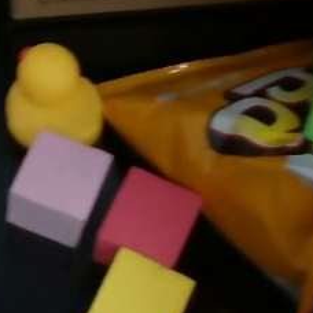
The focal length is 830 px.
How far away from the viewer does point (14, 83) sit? 43.6 centimeters
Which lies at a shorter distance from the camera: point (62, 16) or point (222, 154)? Point (222, 154)
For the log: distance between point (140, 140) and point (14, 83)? 7.8 centimeters
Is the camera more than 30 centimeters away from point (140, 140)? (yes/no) Yes
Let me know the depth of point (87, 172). 38.5 centimeters
